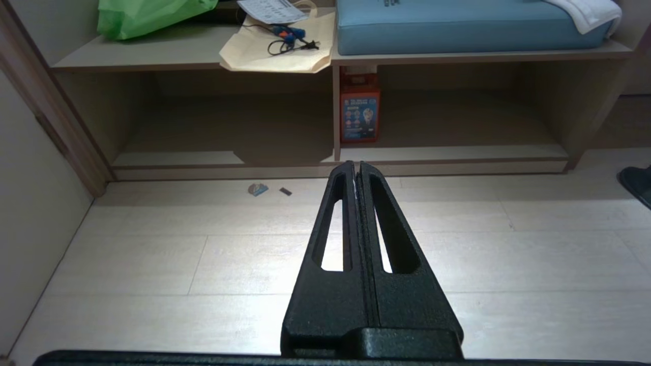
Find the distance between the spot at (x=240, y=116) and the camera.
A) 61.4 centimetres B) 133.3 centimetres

B

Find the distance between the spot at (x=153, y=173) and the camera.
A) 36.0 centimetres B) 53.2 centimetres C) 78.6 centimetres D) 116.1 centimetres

D

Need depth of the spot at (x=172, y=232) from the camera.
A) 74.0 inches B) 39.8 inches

B

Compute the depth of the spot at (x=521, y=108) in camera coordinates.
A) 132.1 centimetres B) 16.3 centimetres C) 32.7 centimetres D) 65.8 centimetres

A

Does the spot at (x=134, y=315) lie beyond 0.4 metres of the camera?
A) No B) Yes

B

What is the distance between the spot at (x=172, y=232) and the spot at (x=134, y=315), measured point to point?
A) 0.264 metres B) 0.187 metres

A

